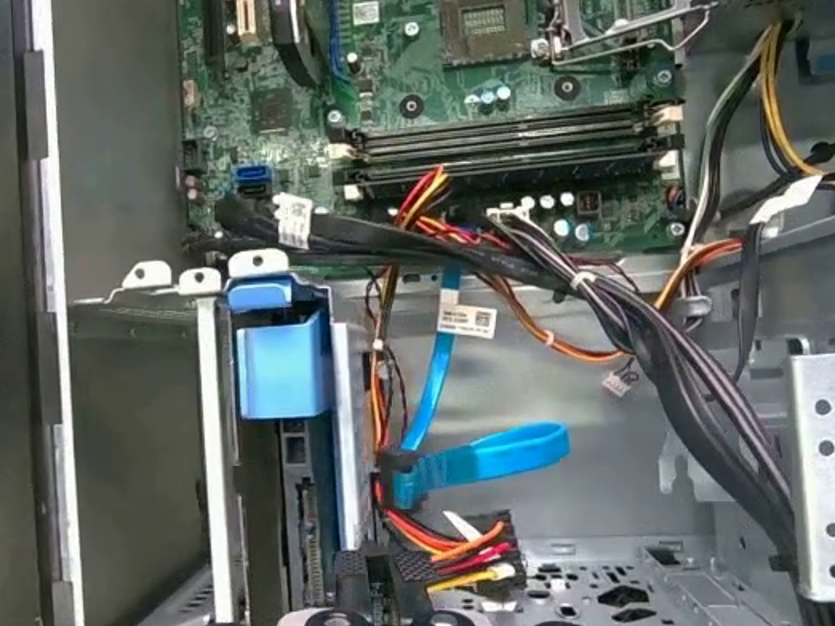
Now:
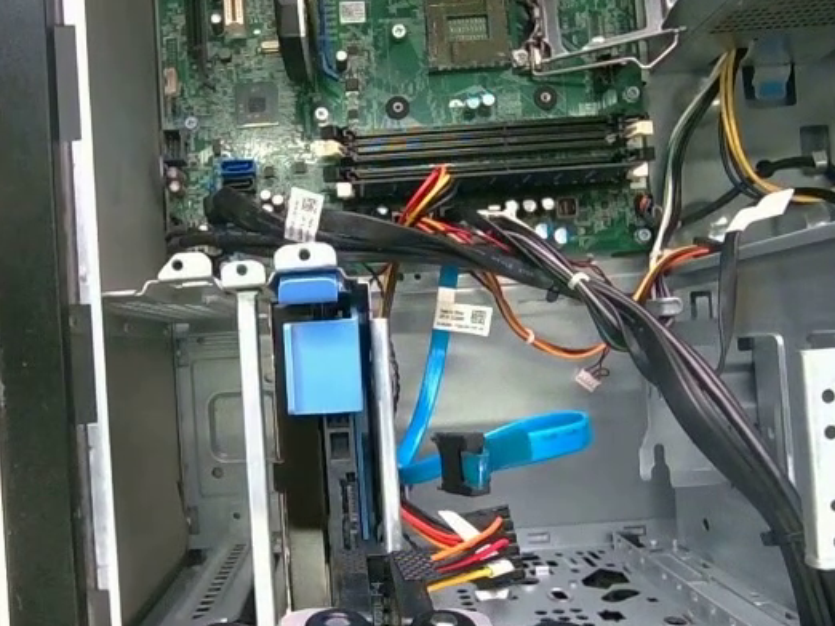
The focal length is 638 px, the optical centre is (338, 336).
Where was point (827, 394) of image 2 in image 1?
[822, 405]
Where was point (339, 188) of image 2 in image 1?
[347, 190]
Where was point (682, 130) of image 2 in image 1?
[719, 114]
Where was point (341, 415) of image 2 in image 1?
[296, 420]
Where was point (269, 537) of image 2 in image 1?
[227, 538]
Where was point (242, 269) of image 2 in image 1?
[199, 277]
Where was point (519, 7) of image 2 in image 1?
out of view
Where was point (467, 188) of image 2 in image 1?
[481, 185]
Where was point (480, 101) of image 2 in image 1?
[496, 95]
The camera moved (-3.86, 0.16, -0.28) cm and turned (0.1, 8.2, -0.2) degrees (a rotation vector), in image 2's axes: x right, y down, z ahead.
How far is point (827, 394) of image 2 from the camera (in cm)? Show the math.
In image 1: (822, 405)
Lens distortion: small
Corrected for the turn = (822, 405) rotated by (-0.1, -8.2, 0.2) degrees = (691, 401)
Disparity in x = 691 - 827 = -136 px
Pixels from centre = 691 - 338 = 353 px
Depth = (focal length * move right - pixels from centre * move ahead) / disparity = (638 * (-3.86) - 353 * (-0.28)) / (-136) = (-2462.68 - (-98.84)) / (-136) = -2363.84 / (-136) = 17.4 cm
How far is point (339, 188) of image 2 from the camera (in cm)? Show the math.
In image 1: (347, 190)
Lens distortion: small
Corrected for the turn = (347, 190) rotated by (-0.1, -8.2, 0.2) degrees = (256, 190)
Disparity in x = 256 - 339 = -83 px
Pixels from centre = 256 - 338 = -82 px
Depth = (focal length * move right - pixels from centre * move ahead) / disparity = (638 * (-3.86) - (-82) * (-0.28)) / (-83) = (-2462.68 - 22.96) / (-83) = -2485.64 / (-83) = 29.9 cm
